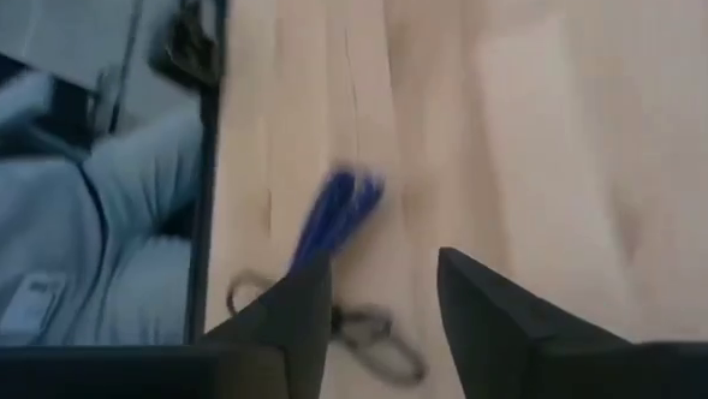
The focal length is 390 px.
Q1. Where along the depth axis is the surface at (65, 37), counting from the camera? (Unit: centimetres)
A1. 273.4 cm.

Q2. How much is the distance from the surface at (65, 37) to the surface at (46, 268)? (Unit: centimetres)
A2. 294.4 cm.

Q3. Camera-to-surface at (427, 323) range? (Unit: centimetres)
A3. 18.6 cm.

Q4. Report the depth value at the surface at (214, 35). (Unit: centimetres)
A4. 33.9 cm.

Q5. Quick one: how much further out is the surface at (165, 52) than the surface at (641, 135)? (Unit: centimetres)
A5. 12.1 cm.

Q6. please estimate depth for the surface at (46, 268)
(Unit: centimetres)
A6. 59.7 cm.

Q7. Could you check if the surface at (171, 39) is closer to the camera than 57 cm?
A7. Yes.

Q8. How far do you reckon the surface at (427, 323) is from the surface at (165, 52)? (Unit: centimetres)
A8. 26.1 cm.

